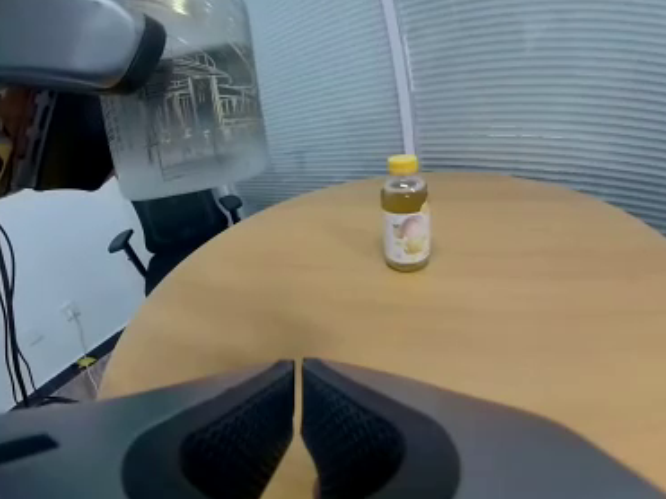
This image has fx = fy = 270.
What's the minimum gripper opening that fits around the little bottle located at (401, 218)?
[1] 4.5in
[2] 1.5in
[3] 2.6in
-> 3
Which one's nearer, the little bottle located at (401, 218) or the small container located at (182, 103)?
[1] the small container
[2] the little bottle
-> 1
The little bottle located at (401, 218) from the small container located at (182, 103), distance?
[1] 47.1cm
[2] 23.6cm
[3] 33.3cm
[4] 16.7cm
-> 3
